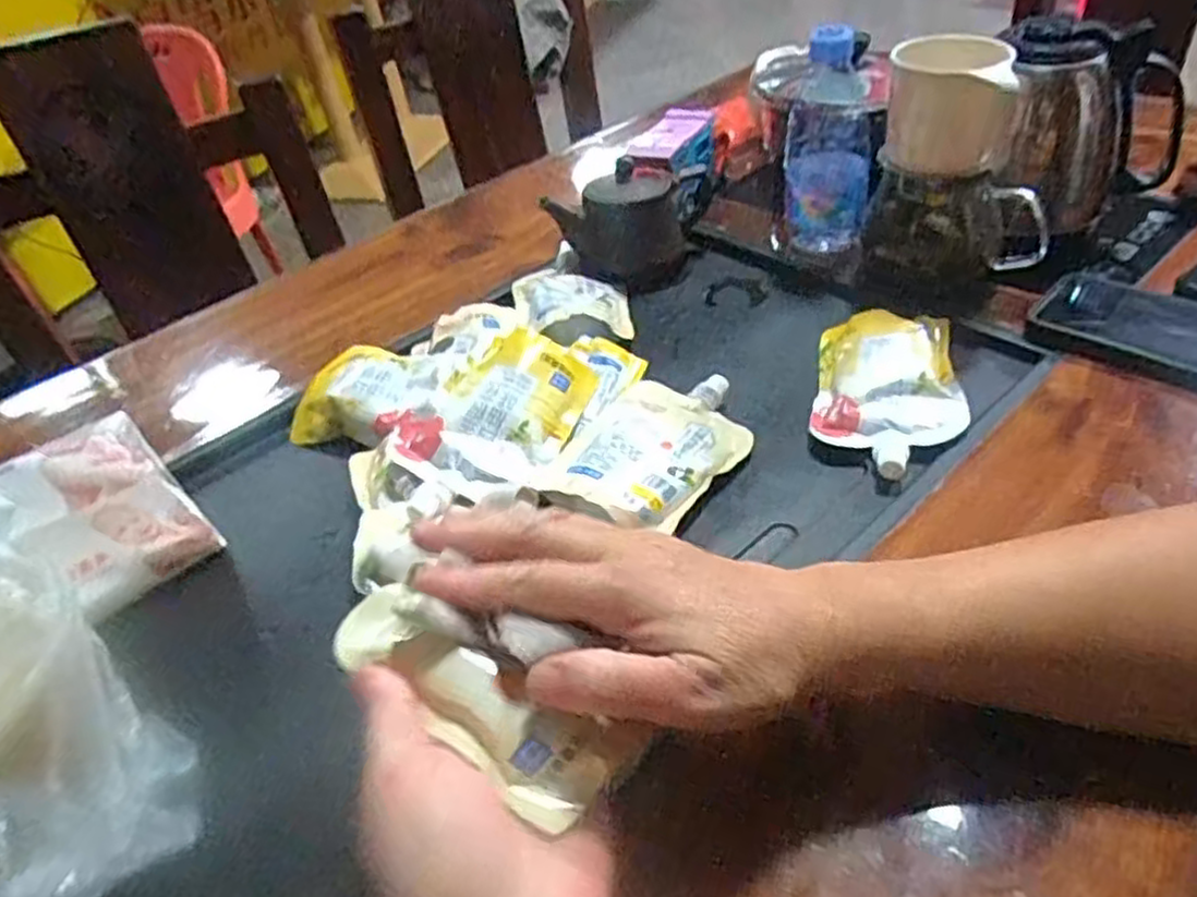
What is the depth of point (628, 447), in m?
0.479
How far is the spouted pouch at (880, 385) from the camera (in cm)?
51.6
